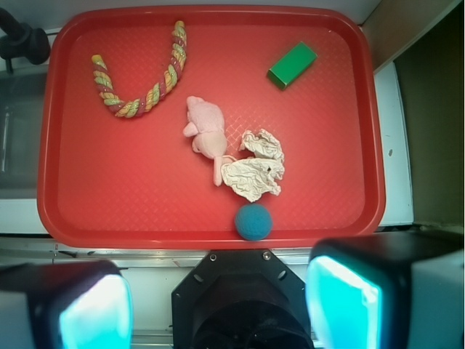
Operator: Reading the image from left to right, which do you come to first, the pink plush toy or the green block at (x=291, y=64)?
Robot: The pink plush toy
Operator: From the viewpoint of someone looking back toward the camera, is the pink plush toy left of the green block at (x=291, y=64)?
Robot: No
